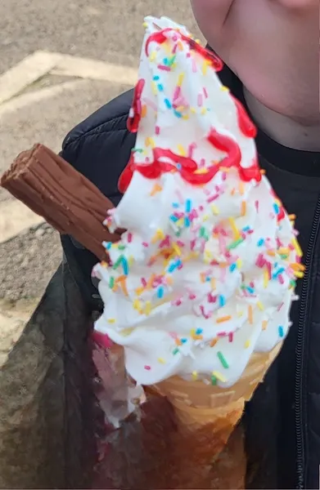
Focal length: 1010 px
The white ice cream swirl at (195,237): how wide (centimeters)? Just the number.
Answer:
6.5
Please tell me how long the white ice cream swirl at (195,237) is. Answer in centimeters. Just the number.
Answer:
12.1
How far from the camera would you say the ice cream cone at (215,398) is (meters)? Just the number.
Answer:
0.364
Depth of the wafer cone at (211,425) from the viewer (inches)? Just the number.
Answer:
15.1
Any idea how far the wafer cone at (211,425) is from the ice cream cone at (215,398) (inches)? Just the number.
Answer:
1.0
